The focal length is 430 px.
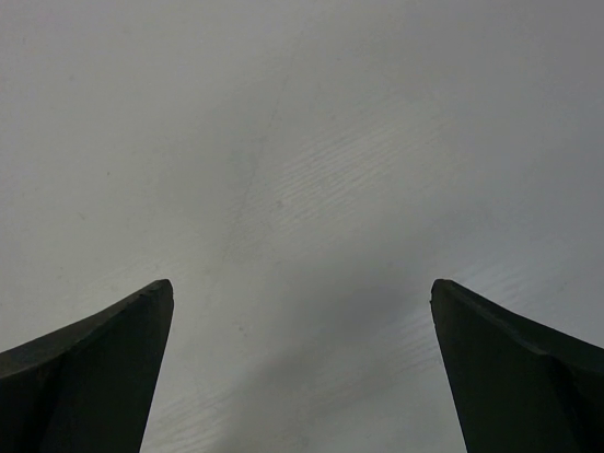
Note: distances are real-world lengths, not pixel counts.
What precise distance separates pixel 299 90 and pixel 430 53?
0.080m

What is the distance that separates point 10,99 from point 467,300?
12.49 inches

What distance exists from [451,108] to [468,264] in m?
0.091

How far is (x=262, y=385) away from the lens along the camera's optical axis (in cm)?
26.8

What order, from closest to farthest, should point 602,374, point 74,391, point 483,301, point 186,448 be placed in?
point 602,374 → point 74,391 → point 483,301 → point 186,448

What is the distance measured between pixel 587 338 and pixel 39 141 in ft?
1.185

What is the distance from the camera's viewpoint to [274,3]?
0.865ft

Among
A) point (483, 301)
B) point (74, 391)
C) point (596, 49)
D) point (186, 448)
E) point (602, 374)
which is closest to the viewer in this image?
point (602, 374)

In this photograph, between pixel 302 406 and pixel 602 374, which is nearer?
pixel 602 374

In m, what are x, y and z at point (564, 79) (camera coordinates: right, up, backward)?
(0.147, 0.083, -0.238)

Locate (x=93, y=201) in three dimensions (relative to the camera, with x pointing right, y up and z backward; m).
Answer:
(-0.137, 0.016, -0.284)

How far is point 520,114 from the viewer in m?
0.242

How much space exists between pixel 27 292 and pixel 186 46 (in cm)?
19.6

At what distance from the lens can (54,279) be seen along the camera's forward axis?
29.0 cm

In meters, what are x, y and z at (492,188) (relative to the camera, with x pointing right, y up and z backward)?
(0.109, 0.022, -0.244)

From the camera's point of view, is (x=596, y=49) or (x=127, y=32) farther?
(x=127, y=32)

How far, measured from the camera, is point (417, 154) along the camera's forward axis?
9.89 inches

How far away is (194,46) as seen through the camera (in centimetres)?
27.2

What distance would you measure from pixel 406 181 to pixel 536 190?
0.239 ft

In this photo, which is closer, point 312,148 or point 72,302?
point 312,148

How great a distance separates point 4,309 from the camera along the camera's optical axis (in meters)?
0.296

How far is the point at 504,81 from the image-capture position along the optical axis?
9.56 inches

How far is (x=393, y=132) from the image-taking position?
0.831 ft
